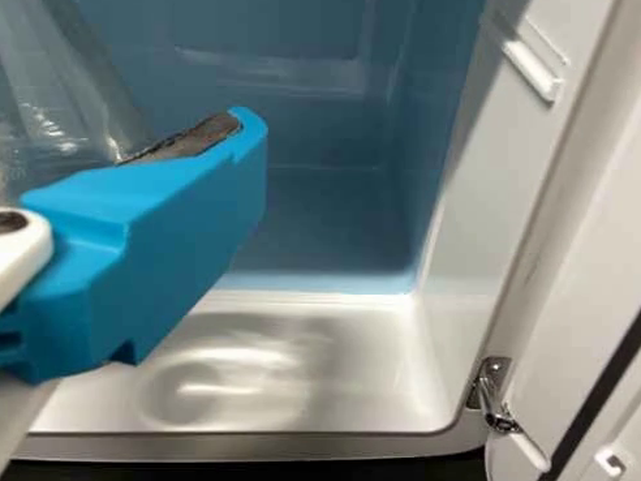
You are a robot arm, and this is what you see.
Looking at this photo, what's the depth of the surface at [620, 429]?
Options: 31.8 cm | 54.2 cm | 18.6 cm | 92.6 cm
18.6 cm
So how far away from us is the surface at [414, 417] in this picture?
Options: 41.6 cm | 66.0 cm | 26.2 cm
26.2 cm
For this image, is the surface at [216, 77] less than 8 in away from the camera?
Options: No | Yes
No
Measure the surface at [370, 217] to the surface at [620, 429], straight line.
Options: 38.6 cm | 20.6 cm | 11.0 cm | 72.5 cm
20.6 cm
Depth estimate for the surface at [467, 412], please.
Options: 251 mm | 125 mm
251 mm
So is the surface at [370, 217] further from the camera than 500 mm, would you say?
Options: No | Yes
No
